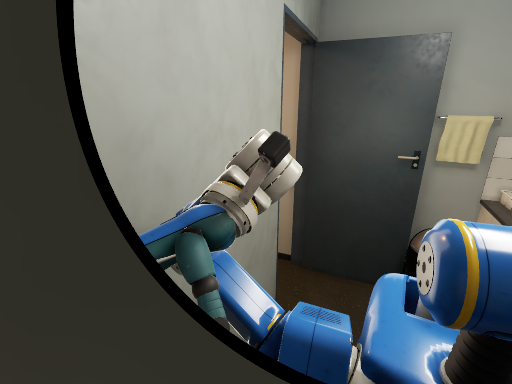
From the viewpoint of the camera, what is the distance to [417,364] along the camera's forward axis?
1.332ft

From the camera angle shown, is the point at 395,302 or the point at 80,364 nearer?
the point at 80,364

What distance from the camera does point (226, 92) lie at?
2.981 feet

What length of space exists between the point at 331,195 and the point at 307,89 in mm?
922

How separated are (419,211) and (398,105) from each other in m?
0.901

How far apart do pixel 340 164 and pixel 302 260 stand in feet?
3.415

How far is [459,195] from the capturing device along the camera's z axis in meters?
2.142

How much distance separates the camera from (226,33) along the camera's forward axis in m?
0.862

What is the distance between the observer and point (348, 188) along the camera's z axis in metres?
2.337

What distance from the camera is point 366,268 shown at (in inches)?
98.16

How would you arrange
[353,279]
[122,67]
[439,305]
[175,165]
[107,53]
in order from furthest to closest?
[353,279]
[175,165]
[122,67]
[107,53]
[439,305]

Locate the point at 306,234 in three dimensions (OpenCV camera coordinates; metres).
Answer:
(0.484, 0.407, 2.630)

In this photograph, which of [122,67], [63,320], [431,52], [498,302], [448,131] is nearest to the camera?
[63,320]

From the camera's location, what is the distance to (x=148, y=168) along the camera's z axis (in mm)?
620

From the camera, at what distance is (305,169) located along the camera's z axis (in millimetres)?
2482

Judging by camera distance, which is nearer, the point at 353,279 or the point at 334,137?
the point at 334,137

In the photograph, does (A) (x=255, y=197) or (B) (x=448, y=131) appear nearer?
(A) (x=255, y=197)

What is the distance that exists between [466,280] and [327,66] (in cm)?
217.0

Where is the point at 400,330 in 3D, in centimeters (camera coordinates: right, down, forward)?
(24.5, 23.5, 46.5)

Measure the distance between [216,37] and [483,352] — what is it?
0.902 m

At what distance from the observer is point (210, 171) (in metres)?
0.875

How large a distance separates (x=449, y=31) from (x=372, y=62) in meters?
0.510

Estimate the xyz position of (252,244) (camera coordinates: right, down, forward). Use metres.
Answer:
(-0.017, 0.254, 1.327)
